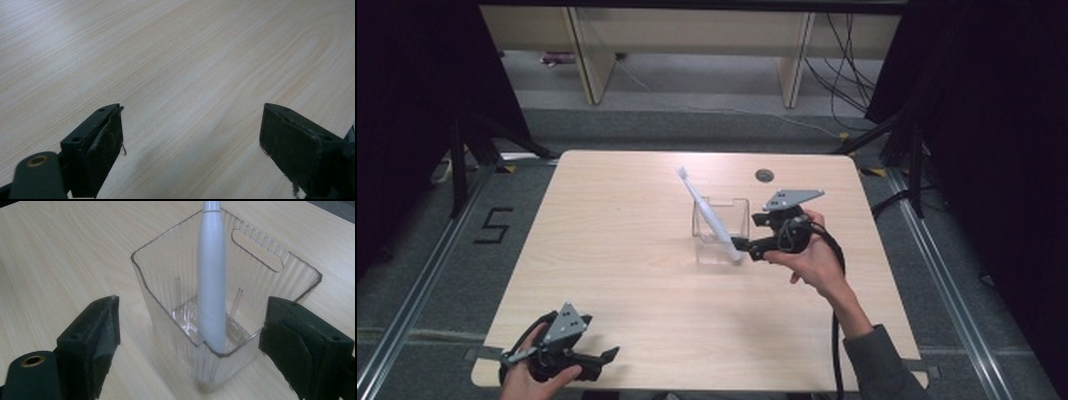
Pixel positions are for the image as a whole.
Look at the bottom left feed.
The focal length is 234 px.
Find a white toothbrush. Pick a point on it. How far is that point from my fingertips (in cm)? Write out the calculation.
Where the fingertips would meet: pixel (188, 308), depth ≈ 11.2 cm
White toothbrush: pixel (210, 274), depth ≈ 18.8 cm
Ahead = object depth − fingertip depth = 18.8 − 11.2 = 7.6 cm
Right of the fingertips ≈ 2.4 cm
Down from the fingertips ≈ -2.3 cm
Distance = √(ahead² + right² + down²) = √(7.6² + 2.4² + (-2.3)²) = 8.3 cm
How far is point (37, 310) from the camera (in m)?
0.286
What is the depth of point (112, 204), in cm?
42.1
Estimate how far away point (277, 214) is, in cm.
38.6
